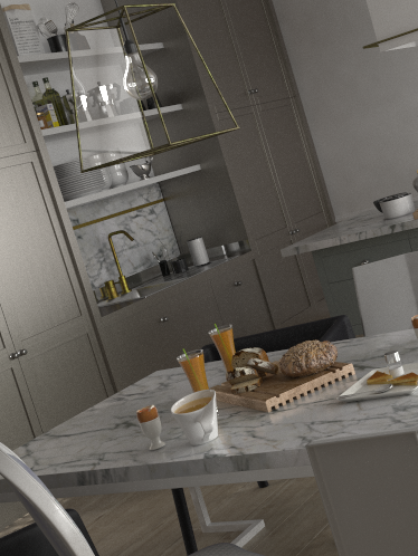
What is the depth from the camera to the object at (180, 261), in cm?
579.8
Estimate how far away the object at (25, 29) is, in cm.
525.6
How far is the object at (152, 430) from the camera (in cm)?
236.6
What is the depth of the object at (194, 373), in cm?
254.3
